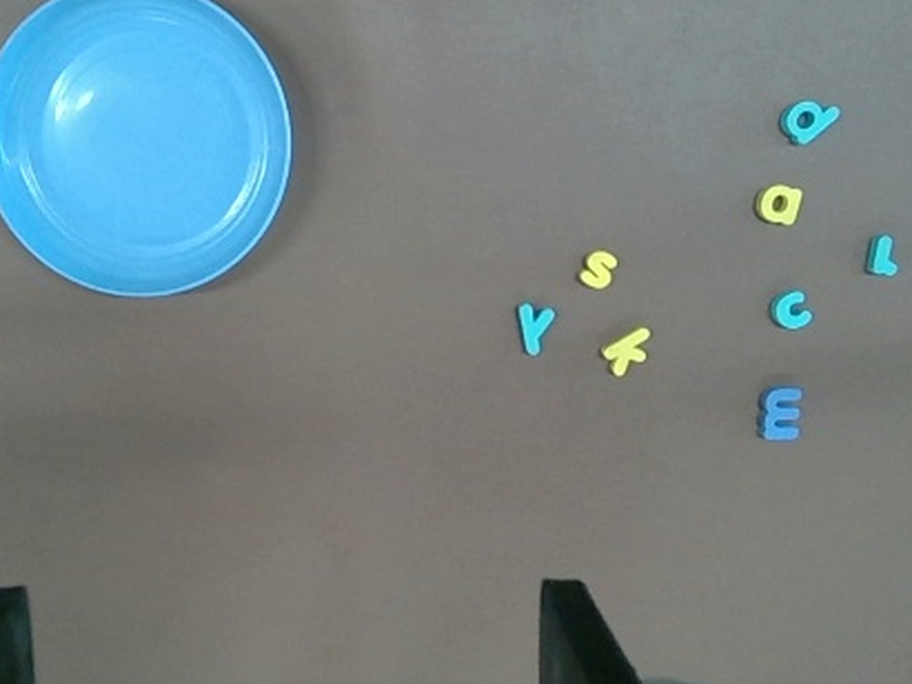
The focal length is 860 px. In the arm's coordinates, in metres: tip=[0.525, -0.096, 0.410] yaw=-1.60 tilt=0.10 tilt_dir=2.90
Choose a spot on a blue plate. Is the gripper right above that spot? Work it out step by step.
Blue plate: at (132, 121)
Going straight down, the gripper lands at: (342, 252)
Error right in the image ≈ -0.135 m
Error up in the image ≈ 0.088 m
Image right, in the arm's axes = (cos(yaw), sin(yaw)) = (cos(-1.60), sin(-1.60)) = (-0.029, -1.000)
Image up, in the arm's axes = (-sin(yaw), cos(yaw)) = (1.000, -0.029)
Move = error right × image right + error up × image up = -0.135 × (-0.029, -1.000) + 0.088 × (1.000, -0.029) = (0.092, 0.132) m
Target = tip + move = (0.525, -0.096) + (0.092, 0.132) = (0.617, 0.036) m
Distance to move = √(0.092² + 0.132²) = 0.161 m
Lined up (within 0.02 m)? 0.161 ≥ 0.02, so no
